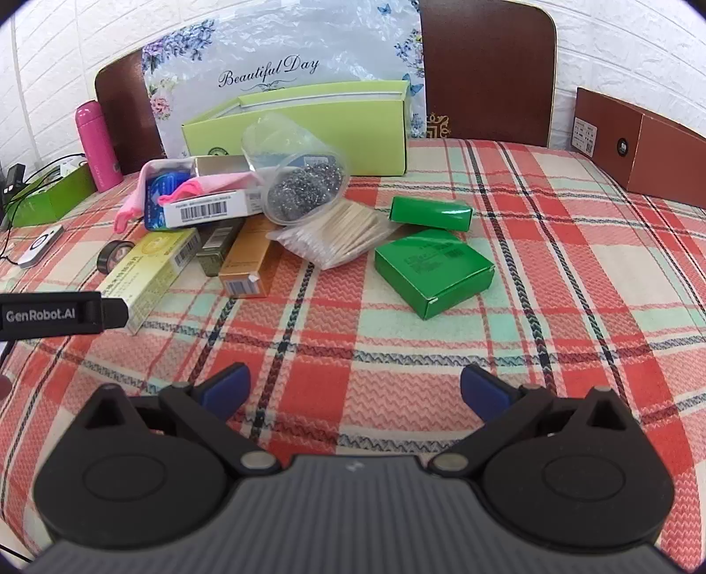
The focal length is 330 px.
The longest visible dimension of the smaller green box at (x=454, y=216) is 0.059 m.
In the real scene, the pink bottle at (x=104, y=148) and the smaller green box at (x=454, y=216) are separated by 0.655 m, point to point.
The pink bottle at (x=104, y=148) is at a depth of 0.465 m.
